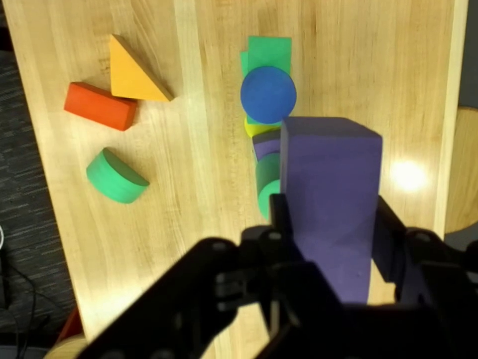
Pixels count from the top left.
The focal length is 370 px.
For someone facing the camera, would it be right to tell them the purple holed block at column 329, row 147 is on their left compared to the orange triangular block at column 135, row 83?

yes

Would the lens need a shorter focus distance for the purple holed block at column 329, row 147 than for the orange triangular block at column 135, row 83?

yes

After rotating the image a quarter turn to the left, would the purple holed block at column 329, row 147 sit below or above the green half-round block at column 117, row 181?

above

If pixel rows were numbered from the bottom of the photo upward, which of the orange triangular block at column 135, row 83 or the purple holed block at column 329, row 147 would sit on a lower-numbered row?

the purple holed block

